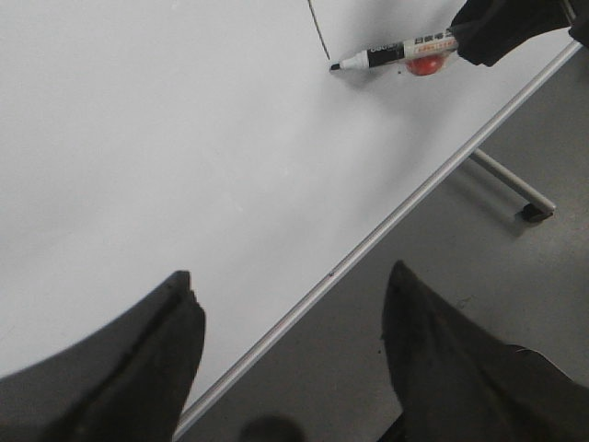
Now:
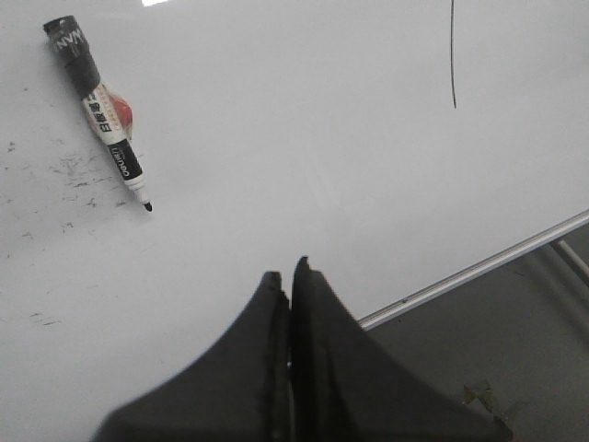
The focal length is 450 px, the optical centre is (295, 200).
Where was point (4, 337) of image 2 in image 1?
out of view
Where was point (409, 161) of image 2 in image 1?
[298, 131]
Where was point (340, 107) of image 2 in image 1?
[197, 94]
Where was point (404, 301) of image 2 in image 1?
[331, 274]
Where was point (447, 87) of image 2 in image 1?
[316, 38]
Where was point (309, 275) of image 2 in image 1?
on the gripper
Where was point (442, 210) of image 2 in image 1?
[346, 170]
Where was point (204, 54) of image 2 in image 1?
out of view
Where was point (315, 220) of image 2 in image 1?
[211, 228]
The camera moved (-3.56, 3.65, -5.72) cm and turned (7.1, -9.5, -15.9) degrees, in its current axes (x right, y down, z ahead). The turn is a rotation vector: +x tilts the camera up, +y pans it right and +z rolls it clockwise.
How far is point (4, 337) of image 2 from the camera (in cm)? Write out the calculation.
Match in image 1: out of view, so can't triangulate
Depth by eye ~ 35.6 cm
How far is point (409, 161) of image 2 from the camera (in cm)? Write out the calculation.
Match in image 1: (298, 131)
Lens distortion: small
Corrected for the turn = (298, 131) rotated by (-7.1, 9.5, 15.9) degrees = (383, 200)
Disparity in y = 200 - 161 = 39 px
Pixels from centre = 200 - 200 = 0 px
Depth = (focal length * move down - pixels from centre * move ahead) / disparity = (450 * 3.65 - 0 * (-5.72)) / 39 = (1642.5 - 0) / 39 = 1642.5 / 39 = 42.1 cm
